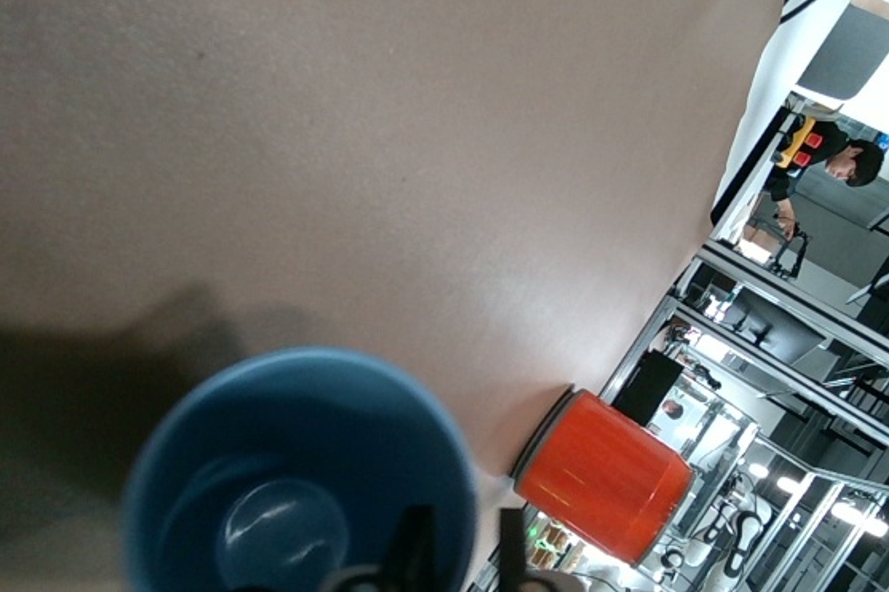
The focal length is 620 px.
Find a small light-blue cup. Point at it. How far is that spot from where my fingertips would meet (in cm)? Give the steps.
Where the fingertips would meet: pixel (465, 567), depth ≈ 16.4 cm
Small light-blue cup: pixel (278, 479), depth ≈ 19.6 cm
Forward = object depth - fingertip depth = 19.6 - 16.4 = 3.2 cm
Right of the fingertips ≈ -6.2 cm
Down from the fingertips ≈ -1.6 cm
Distance = √(forward² + right² + down²) = √(3.2² + (-6.2)² + (-1.6)²) = 7.2 cm
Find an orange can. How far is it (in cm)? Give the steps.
Location: (589, 469)
Edge pixels: (569, 527), (637, 424)
Apparent span = √((637 - 569)² + (527 - 424)²) = 123 px
True span ≈ 17.0 cm
Depth = focal length × true span / apparent span = 620 × 17.0 / 123 = 85.7 cm
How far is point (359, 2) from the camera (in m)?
0.14
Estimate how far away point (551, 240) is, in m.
0.39
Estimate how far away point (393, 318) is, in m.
0.26
